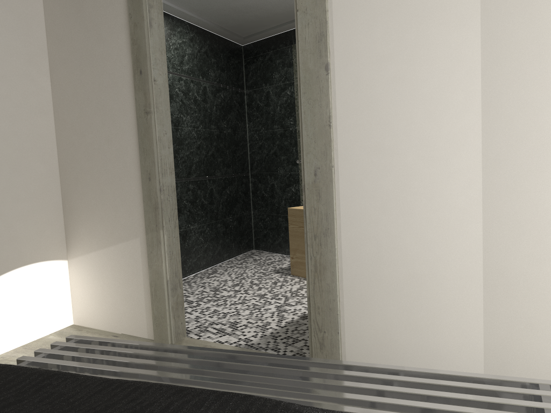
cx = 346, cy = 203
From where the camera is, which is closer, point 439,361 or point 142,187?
point 439,361

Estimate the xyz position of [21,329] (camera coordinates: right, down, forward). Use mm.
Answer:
(-2296, 894, 3323)

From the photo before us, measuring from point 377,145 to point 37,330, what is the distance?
114 inches

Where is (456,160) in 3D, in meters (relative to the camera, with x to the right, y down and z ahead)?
(0.55, -0.21, 2.35)

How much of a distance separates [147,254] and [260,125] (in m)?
3.30

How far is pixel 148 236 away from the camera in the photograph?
10.6 feet

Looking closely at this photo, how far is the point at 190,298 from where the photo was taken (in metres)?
4.35

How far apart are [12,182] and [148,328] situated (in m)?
1.39

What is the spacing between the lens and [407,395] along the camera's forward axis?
1361 millimetres

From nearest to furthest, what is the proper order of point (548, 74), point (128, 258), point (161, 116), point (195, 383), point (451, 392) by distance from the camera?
point (451, 392)
point (195, 383)
point (548, 74)
point (161, 116)
point (128, 258)

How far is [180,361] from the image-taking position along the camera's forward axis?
1666mm

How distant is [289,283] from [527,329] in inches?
112

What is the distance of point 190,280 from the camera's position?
501cm

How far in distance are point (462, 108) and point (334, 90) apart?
674 millimetres

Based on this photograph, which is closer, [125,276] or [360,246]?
[360,246]

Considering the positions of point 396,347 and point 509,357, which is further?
point 396,347

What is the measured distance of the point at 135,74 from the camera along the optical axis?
3.13m

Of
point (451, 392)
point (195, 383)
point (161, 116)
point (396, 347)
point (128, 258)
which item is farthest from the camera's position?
point (128, 258)

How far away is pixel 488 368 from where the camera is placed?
2405mm

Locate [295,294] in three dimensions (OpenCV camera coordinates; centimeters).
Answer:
(-47, 85, 433)

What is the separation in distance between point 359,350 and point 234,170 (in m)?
4.03

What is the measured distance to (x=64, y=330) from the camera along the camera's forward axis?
360cm

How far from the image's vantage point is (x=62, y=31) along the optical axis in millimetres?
3442
